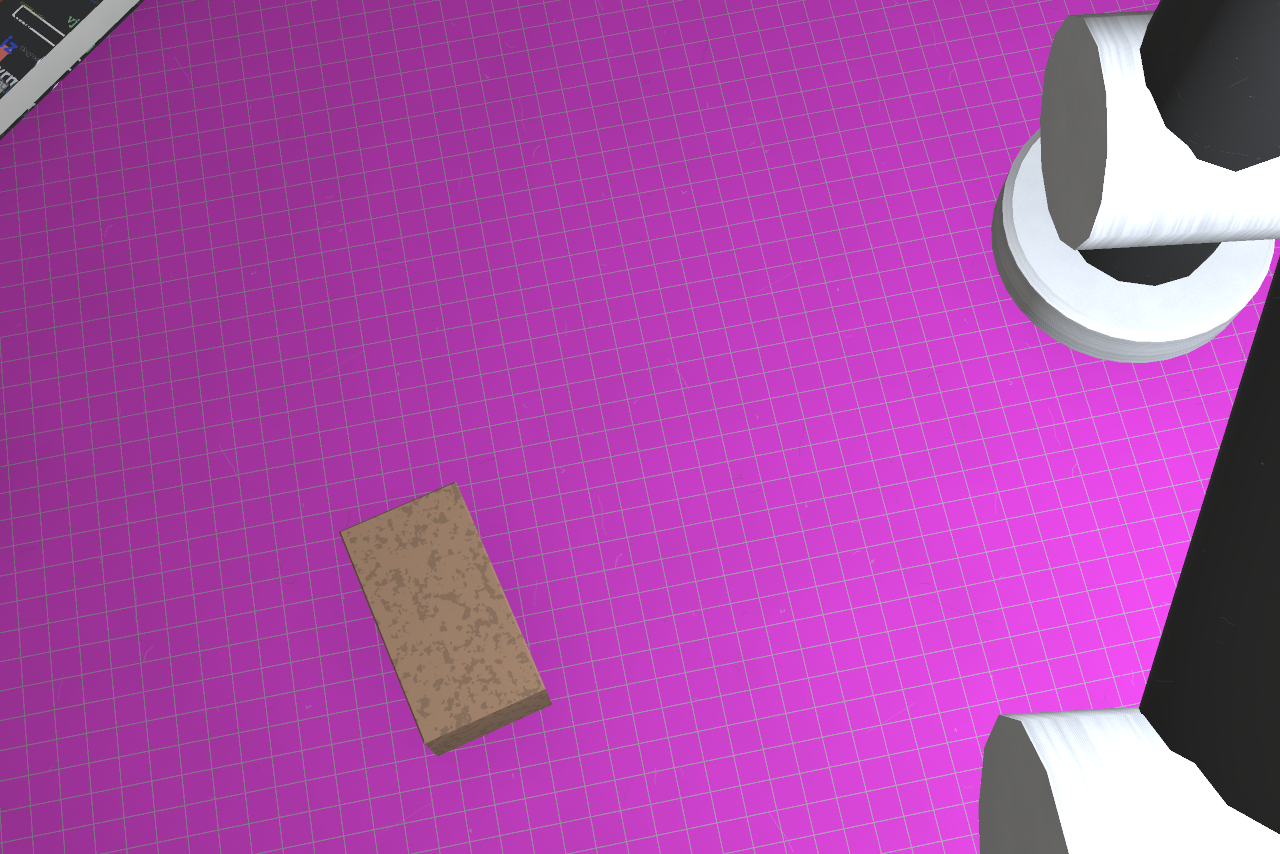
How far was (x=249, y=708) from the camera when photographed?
2.289 ft

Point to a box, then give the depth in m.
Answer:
[444, 620], 0.665 m

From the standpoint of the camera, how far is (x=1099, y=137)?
0.620 metres

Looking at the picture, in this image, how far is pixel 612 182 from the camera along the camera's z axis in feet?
2.572

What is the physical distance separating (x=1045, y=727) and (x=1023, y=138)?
497 mm

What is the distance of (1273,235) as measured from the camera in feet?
2.153

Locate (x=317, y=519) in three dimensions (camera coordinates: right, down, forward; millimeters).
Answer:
(-154, 44, 727)

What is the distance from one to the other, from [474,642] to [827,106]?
13.42 inches

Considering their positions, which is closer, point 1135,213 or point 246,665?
point 1135,213

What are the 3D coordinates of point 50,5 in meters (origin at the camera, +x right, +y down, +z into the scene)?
(-0.309, -0.221, 0.796)

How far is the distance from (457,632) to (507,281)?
0.194 m

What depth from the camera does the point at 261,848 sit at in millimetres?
677

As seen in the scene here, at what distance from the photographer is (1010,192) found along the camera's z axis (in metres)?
0.741

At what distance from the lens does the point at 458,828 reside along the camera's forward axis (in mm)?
679

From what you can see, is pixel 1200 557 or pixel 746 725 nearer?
pixel 1200 557

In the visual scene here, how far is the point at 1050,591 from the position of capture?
2.329 ft

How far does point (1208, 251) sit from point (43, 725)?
57.9cm

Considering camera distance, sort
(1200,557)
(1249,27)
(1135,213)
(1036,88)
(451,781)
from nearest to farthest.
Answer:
1. (1200,557)
2. (1249,27)
3. (1135,213)
4. (451,781)
5. (1036,88)
